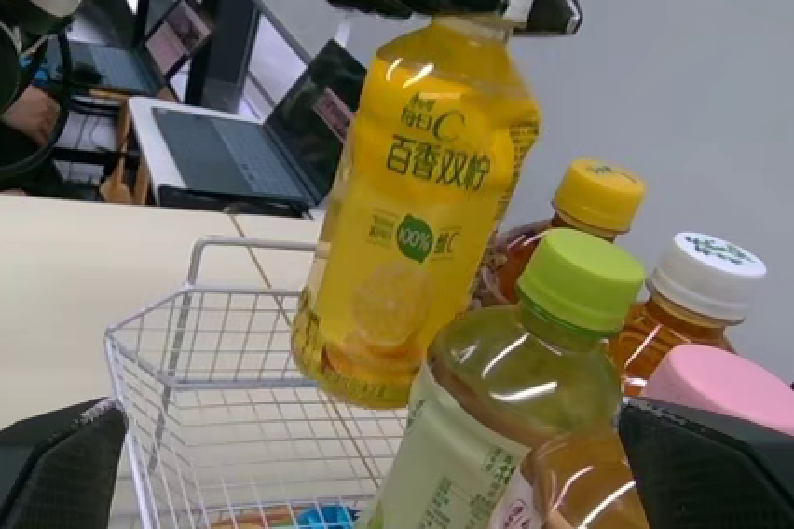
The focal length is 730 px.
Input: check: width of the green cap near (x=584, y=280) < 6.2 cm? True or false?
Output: True
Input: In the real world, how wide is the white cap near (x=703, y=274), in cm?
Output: 2.8 cm
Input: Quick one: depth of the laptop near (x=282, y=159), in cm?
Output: 120.7 cm
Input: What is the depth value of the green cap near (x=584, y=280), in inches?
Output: 7.5 in
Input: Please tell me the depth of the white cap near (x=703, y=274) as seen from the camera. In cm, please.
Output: 21.8 cm
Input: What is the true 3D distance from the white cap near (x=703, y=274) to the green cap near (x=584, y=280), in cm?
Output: 5.4 cm
